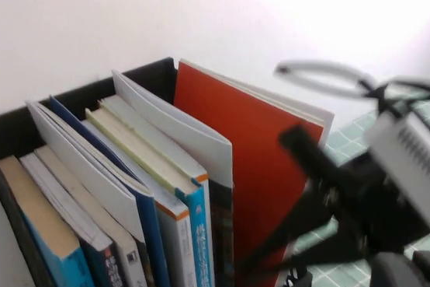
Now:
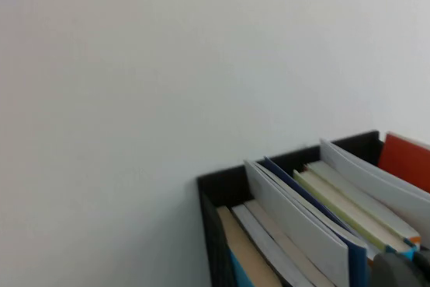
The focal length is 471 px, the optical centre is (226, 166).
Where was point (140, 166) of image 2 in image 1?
out of view
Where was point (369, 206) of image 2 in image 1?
[161, 145]
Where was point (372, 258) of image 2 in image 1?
[162, 203]
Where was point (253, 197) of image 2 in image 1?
[44, 143]
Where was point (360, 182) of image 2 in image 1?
[153, 119]
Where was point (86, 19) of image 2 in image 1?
out of view
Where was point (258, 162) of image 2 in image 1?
[42, 103]
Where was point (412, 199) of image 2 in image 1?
[199, 136]
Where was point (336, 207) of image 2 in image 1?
[129, 150]
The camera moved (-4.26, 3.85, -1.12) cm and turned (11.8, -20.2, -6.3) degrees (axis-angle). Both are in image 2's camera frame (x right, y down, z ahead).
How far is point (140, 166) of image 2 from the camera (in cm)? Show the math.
Same point in image 1: out of view, so can't triangulate
Estimated depth ≈ 53.1 cm
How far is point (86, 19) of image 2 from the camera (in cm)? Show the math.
Same point in image 1: out of view, so can't triangulate
Estimated depth ≈ 45.5 cm
